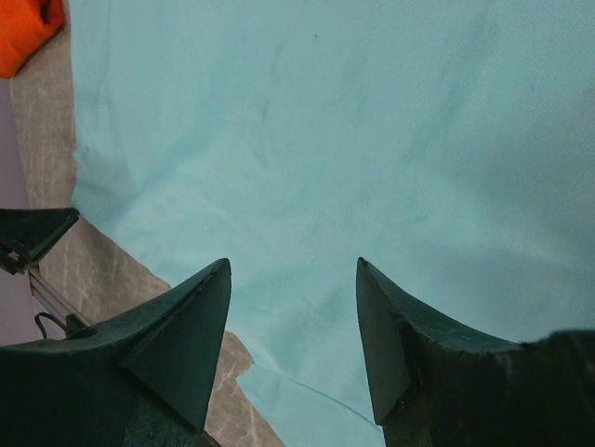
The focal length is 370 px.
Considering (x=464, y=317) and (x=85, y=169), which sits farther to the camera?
(x=85, y=169)

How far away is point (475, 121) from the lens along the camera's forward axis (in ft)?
0.614

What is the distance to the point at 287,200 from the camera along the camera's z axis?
0.277 metres

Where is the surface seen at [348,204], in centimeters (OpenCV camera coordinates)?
(2.9, -1.1, 24.5)

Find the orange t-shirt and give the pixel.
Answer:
(23,28)

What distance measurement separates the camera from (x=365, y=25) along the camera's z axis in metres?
0.211

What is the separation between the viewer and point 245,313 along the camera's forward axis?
13.29 inches

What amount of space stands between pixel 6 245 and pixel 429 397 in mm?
511

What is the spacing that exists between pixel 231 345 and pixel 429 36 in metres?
0.312

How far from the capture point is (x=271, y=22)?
9.87 inches

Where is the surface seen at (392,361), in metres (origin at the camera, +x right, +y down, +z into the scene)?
(0.020, 0.032, 0.084)

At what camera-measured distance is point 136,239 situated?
1.434 feet

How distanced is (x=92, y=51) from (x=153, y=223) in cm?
20.6

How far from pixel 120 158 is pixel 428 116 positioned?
0.356 m

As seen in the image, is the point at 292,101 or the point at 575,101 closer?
the point at 575,101

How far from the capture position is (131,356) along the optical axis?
6.6 centimetres

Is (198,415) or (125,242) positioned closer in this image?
(198,415)

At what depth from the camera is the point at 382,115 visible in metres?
0.217
